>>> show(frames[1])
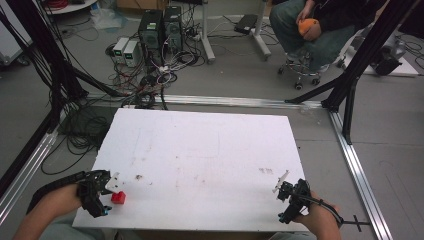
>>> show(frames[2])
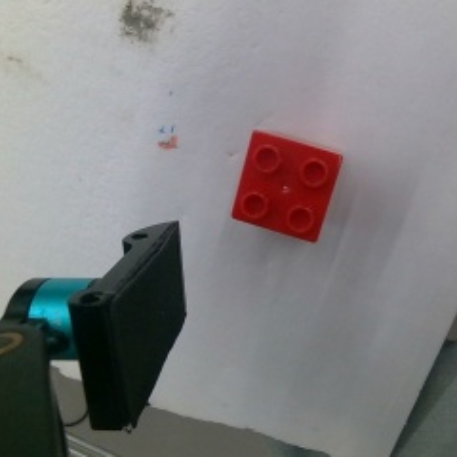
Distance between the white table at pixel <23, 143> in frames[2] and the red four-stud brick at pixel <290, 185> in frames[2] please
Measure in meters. 0.136
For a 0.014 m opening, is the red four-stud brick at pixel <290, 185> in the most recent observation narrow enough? No
